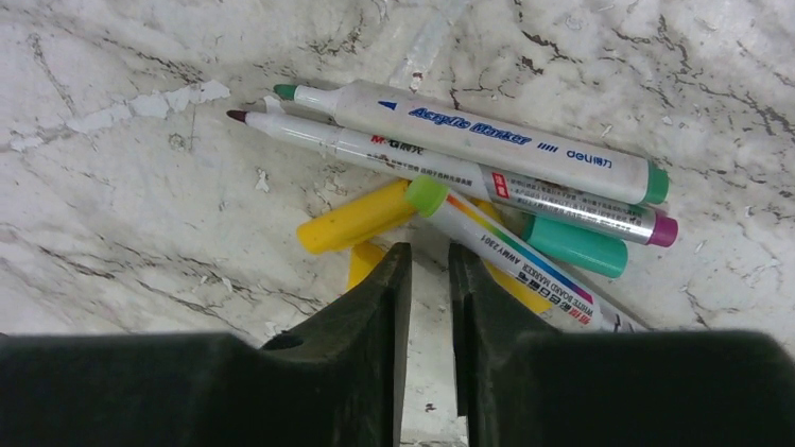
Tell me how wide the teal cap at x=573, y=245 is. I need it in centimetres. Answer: Around 1.1 centimetres
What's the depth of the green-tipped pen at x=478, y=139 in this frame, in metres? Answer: Around 0.124 metres
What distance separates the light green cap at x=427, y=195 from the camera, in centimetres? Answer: Around 12.5 centimetres
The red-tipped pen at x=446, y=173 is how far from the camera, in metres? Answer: Around 0.129 metres
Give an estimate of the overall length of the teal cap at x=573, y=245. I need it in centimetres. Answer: Around 3.2 centimetres
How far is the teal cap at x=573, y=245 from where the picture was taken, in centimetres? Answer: Around 13.2 centimetres
